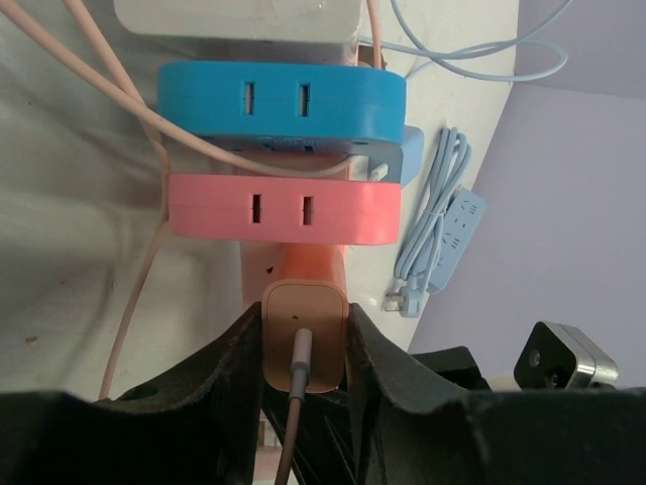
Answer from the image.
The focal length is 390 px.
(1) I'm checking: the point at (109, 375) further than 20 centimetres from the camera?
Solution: no
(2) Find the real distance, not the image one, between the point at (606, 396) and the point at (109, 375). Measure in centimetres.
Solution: approx 16.9 centimetres
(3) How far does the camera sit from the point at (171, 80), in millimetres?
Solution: Looks like 100 millimetres.
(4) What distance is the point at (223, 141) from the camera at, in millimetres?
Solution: Close to 110 millimetres.
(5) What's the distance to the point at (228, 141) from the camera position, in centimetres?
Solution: It's 11.0 centimetres away.
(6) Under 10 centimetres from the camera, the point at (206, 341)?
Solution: no
